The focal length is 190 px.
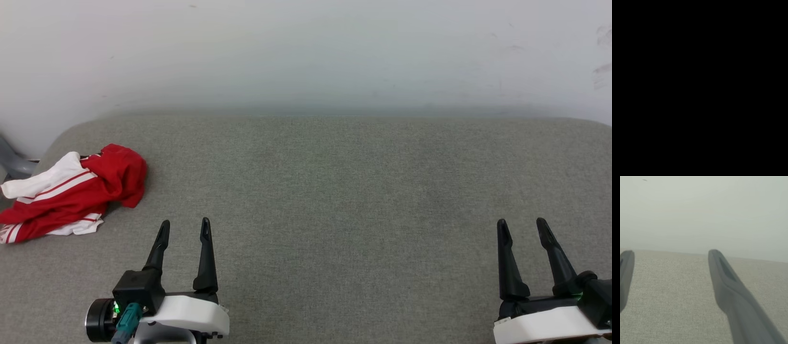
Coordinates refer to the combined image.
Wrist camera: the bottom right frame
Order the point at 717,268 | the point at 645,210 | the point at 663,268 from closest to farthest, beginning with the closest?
the point at 717,268
the point at 663,268
the point at 645,210

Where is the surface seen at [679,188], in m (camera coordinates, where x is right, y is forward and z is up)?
(-0.077, 0.566, 0.224)

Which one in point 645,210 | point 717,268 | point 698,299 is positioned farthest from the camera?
point 645,210

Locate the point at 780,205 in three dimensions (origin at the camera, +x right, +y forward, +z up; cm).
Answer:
(24.5, 62.8, 17.8)

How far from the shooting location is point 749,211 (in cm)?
62.8

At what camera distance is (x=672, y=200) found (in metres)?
0.582

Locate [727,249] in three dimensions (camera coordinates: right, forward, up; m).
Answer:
(0.082, 0.689, 0.037)

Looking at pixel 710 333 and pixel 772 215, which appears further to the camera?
pixel 772 215

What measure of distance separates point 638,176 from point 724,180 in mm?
266

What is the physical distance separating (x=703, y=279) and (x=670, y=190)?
32.8cm

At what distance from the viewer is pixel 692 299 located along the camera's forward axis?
0.334m

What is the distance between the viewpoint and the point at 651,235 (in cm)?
63.3

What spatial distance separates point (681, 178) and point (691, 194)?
0.058 meters

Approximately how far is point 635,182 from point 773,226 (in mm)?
478

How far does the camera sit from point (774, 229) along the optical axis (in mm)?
669

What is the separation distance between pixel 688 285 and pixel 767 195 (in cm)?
41.9

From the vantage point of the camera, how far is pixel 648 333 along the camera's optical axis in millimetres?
260

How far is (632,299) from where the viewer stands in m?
0.306

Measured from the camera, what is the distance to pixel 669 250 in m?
0.665

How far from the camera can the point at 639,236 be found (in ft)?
2.066

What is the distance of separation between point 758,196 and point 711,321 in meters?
0.458

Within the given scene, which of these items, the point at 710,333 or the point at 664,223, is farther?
the point at 664,223
